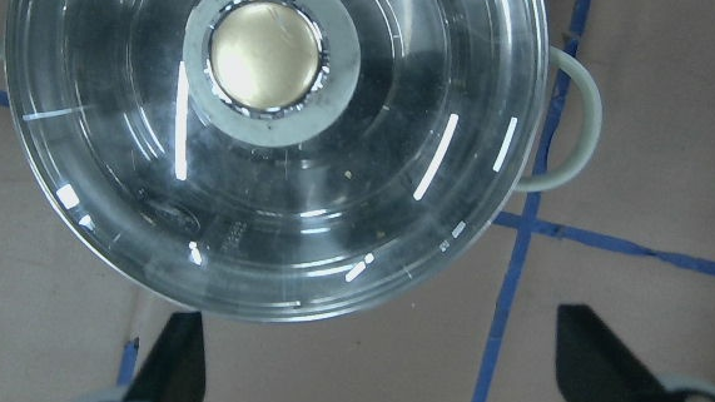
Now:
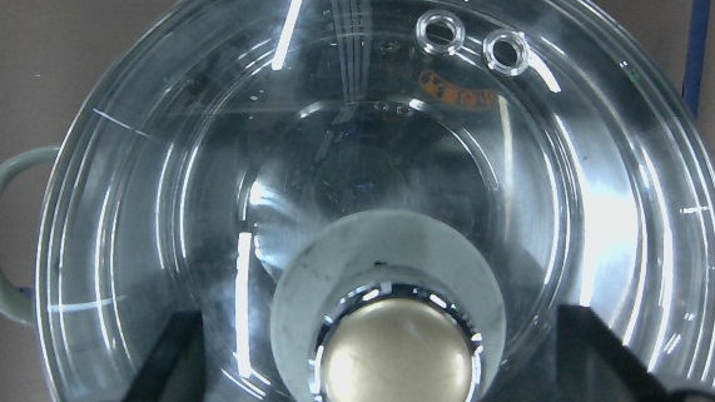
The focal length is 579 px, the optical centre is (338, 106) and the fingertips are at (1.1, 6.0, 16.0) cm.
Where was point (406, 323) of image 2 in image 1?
[276, 18]
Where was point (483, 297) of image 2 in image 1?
[345, 43]
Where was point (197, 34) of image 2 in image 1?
out of view
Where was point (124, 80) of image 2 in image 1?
out of view
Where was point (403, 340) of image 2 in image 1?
[272, 29]
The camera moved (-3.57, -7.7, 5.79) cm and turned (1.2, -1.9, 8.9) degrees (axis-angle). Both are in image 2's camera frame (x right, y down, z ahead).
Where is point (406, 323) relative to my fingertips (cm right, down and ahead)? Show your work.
Match in image 1: (276, 18)
Lens distortion: small
Without the rotation = (276, 18) rotated by (-1.2, 1.9, -8.9) degrees = (284, 40)
Parallax in y = 40 - 323 = -283 px
Pixels from centre = 40 - 106 = -66 px
Depth = (focal length * move down - pixels from centre * move ahead) / parallax = (579 * (-7.7) - (-66) * 5.79) / (-283) = (-4458.3 - (-382.14)) / (-283) = -4076.16 / (-283) = 14.4 cm
Right of the camera = (x - centre x) * depth / focal length = (406 - 338) * 14.4 / 579 = 1.7 cm
Down from the camera = (y - centre y) * depth / focal length = (323 - 106) * 14.4 / 579 = 5.4 cm
From the fingertips = (right, down, depth) - fingertips = (1.7, 5.4, 14.4) - (1.1, 6.0, 16.0) = (0.6, -0.6, -1.6) cm
Would the fingertips close on that exact spot? yes
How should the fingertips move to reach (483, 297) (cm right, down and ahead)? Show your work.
Match in image 1: (345, 43)
Lens distortion: small
Without the rotation = (345, 43) rotated by (-1.2, 1.9, -8.9) degrees = (355, 53)
Parallax in y = 53 - 297 = -244 px
Pixels from centre = 53 - 106 = -53 px
Depth = (focal length * move down - pixels from centre * move ahead) / parallax = (579 * (-7.7) - (-53) * 5.79) / (-244) = (-4458.3 - (-306.87)) / (-244) = -4151.43 / (-244) = 17.0 cm
Right of the camera = (x - centre x) * depth / focal length = (483 - 338) * 17.0 / 579 = 4.3 cm
Down from the camera = (y - centre y) * depth / focal length = (297 - 106) * 17.0 / 579 = 5.6 cm
From the fingertips = (right, down, depth) - fingertips = (4.3, 5.6, 17.0) - (1.1, 6.0, 16.0) = (3.2, -0.4, 1.0) cm
Would the fingertips close on that exact spot? maybe
